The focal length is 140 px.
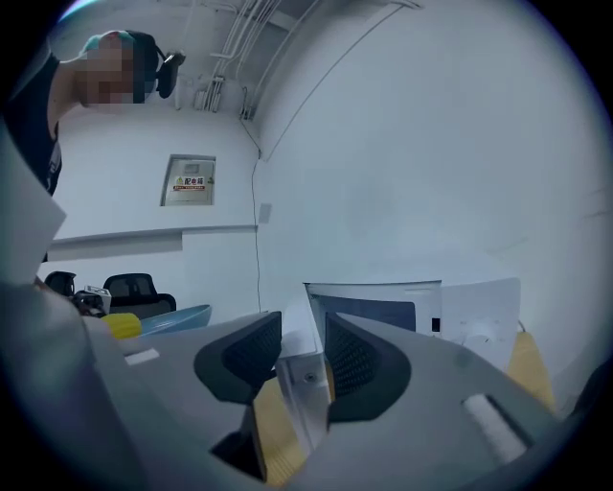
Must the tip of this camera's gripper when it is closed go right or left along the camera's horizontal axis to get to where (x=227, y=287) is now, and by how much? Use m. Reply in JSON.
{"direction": "left", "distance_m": 0.658}

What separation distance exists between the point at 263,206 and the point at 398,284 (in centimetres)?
131.0

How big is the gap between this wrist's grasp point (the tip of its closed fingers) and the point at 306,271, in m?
0.788

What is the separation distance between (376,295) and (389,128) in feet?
1.888

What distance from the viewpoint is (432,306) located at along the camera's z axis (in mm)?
133

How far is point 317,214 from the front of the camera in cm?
77.0

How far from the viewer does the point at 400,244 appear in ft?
1.405

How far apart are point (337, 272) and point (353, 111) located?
76.3 centimetres

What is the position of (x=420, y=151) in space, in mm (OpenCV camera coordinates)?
(361, -287, 340)

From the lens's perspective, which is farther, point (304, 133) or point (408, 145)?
point (304, 133)

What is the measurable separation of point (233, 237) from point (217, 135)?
4.011 feet

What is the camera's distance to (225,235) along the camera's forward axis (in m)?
1.208

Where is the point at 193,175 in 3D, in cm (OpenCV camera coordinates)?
(-106.5, -65.4, 111.2)

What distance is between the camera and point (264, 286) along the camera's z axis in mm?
1287

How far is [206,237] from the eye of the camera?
111.7 centimetres

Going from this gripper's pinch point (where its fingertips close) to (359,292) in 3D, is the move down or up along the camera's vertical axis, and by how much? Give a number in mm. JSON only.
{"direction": "down", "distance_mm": 33}

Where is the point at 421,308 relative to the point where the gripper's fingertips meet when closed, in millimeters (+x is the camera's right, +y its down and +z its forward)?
(153, 29, 37)

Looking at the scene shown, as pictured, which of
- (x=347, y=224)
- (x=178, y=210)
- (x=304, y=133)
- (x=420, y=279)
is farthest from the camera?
(x=178, y=210)

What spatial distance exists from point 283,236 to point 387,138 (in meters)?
0.886

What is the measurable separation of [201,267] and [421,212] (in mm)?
1431

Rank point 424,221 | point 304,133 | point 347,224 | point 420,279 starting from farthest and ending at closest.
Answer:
point 304,133 → point 347,224 → point 424,221 → point 420,279

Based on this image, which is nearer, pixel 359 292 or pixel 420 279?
pixel 420 279

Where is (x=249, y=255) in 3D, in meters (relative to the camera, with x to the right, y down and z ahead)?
(-0.513, 0.113, 1.284)

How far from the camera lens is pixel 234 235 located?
1249mm

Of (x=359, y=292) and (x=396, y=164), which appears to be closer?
(x=359, y=292)

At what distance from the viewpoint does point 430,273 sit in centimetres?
35.0

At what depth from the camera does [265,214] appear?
4.425ft
